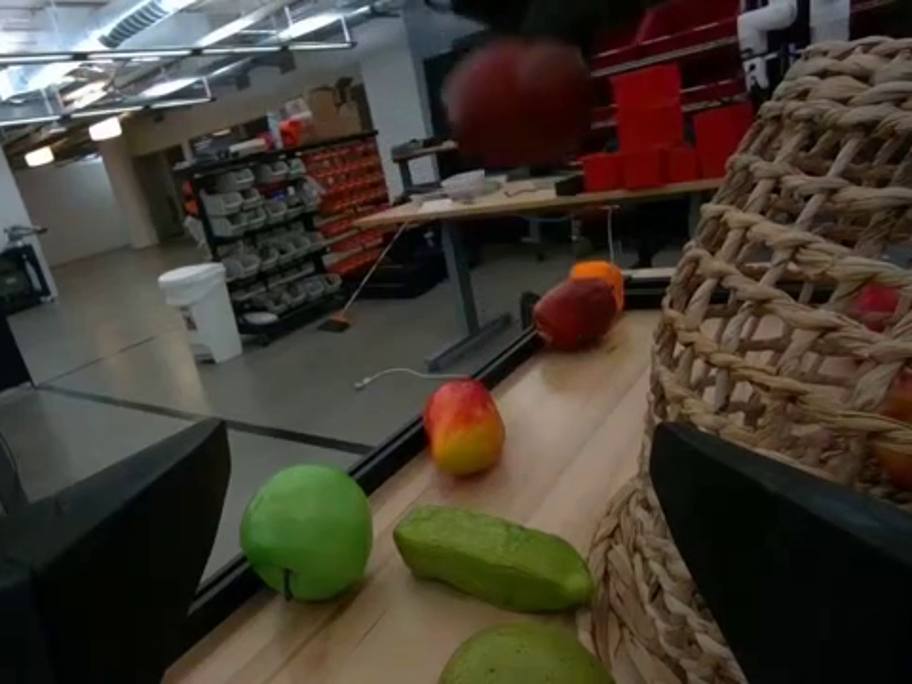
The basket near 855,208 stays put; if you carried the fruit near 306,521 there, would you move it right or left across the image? right
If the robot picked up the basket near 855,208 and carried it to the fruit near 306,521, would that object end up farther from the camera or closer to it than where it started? farther
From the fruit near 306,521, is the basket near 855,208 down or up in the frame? up
